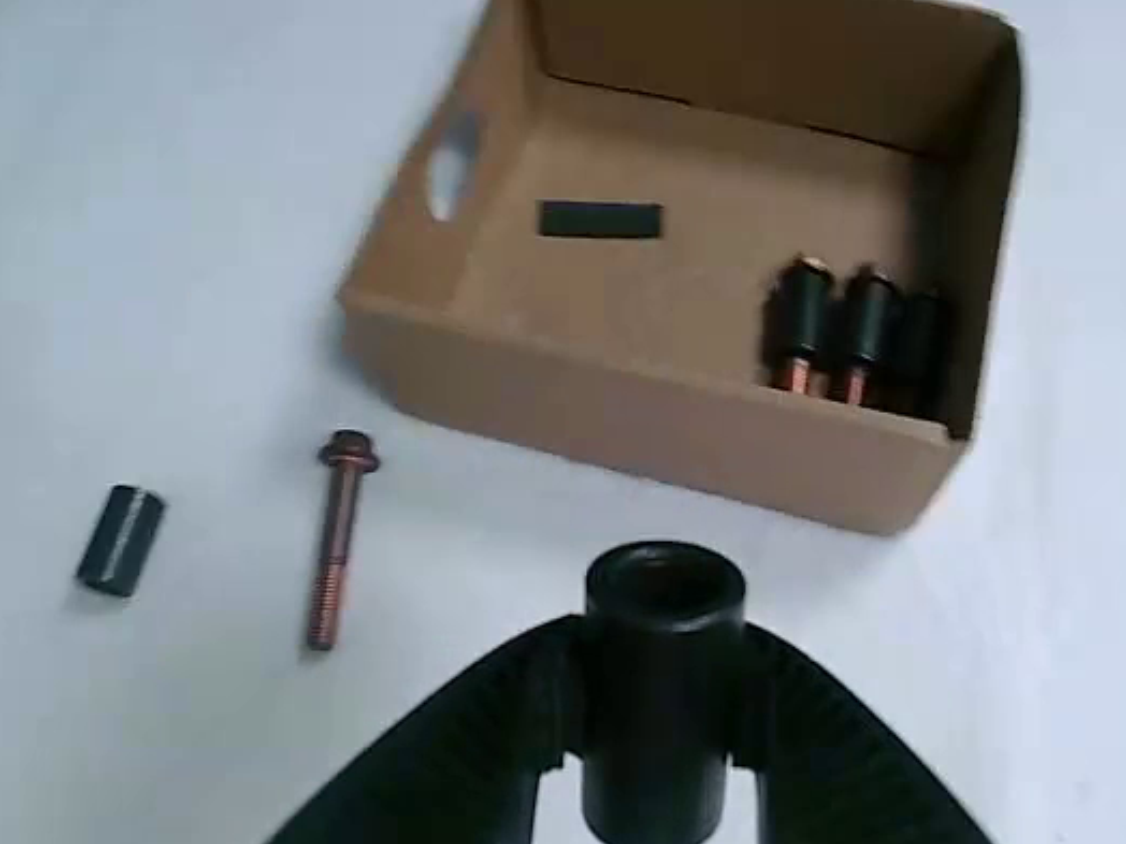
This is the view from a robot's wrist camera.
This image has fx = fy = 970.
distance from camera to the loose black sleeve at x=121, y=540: 31.1 centimeters
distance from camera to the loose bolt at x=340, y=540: 31.6 centimeters
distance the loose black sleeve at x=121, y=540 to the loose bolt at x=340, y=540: 6.8 centimeters
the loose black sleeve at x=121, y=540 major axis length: 3.7 centimeters
